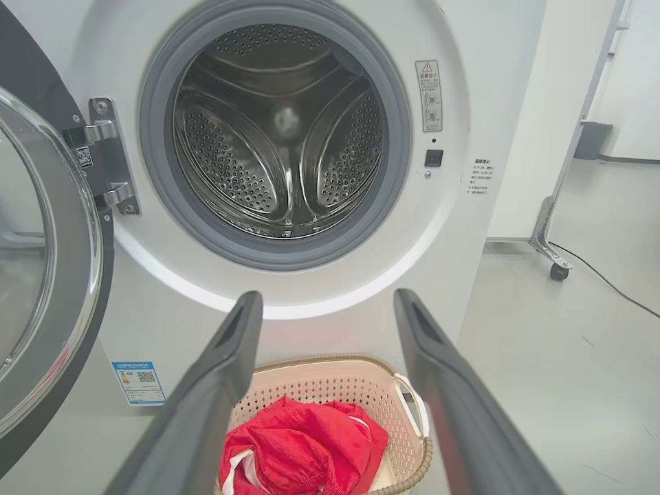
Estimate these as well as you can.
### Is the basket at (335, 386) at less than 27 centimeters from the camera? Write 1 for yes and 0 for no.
0

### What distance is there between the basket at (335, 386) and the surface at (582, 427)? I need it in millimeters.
623 millimeters

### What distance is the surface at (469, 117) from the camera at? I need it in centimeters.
Estimated at 42 centimeters.

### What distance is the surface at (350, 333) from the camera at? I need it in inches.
I'd say 23 inches.

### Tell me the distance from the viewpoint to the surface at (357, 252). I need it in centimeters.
About 52 centimeters from the camera.

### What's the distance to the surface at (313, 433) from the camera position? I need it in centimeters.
That's 49 centimeters.

